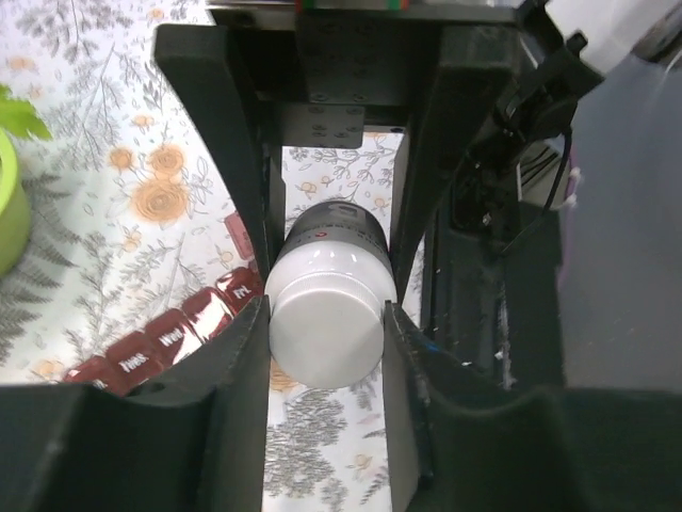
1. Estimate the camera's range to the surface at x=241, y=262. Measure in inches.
13.6 in
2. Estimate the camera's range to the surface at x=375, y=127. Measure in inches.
7.4 in
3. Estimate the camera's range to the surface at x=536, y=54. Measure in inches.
12.2 in
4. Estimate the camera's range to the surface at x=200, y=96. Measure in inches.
4.9 in
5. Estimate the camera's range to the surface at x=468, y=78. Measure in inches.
4.4 in
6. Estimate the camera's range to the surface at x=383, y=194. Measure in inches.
15.6 in
